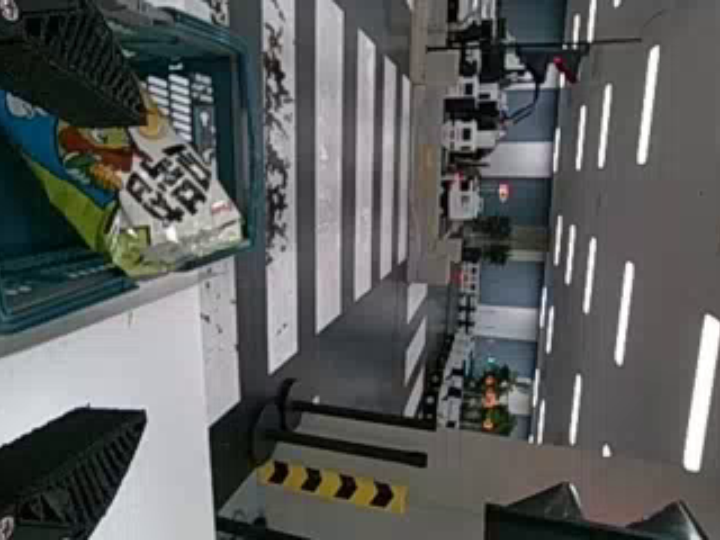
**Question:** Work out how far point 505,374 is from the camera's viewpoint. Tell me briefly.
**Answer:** About 1113 centimetres.

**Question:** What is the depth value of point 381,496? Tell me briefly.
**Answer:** The depth is 246 centimetres.

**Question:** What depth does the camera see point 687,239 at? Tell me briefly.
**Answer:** It's roughly 430 centimetres from the lens.

